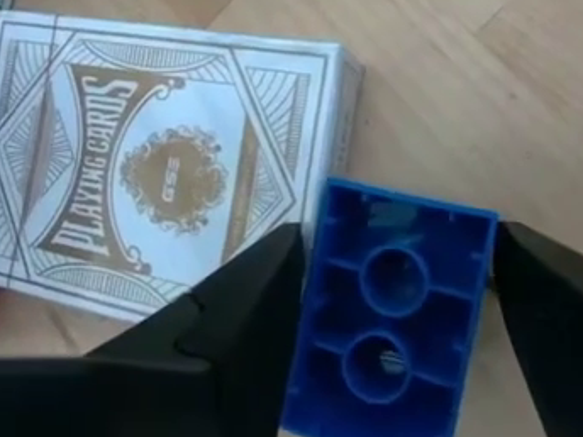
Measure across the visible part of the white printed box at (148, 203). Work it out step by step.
Physical size: about 6.3 cm
Edge pixels: (126, 319), (182, 28)
Size in pixels = sqrt((182 - 126)^2 + (319 - 28)^2) = 296 px
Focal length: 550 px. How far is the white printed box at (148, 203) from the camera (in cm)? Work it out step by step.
Depth = focal length * physical size / size in pixels = 550 * 6.3 / 296 = 11.7 cm
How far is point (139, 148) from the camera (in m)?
0.119
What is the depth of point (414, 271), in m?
0.105
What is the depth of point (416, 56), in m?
0.125
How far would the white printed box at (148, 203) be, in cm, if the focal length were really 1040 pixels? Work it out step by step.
Depth = focal length * physical size / size in pixels = 1040 * 6.3 / 296 = 22.1 cm
